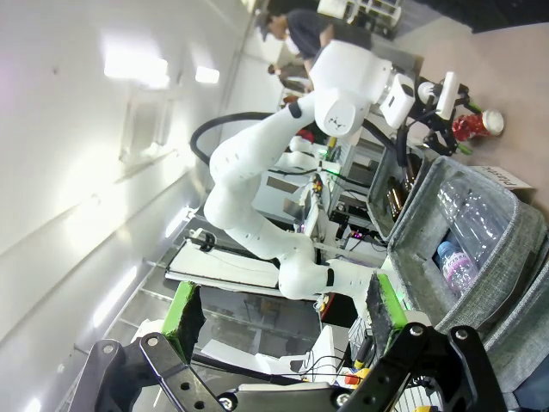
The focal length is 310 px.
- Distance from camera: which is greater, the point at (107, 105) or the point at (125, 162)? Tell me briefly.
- I'd go with the point at (125, 162).
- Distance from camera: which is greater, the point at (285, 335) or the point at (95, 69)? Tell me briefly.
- I'd go with the point at (285, 335).
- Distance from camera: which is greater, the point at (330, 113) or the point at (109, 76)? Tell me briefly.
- I'd go with the point at (109, 76).
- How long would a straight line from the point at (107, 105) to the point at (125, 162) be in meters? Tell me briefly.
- Roughly 0.63 m.
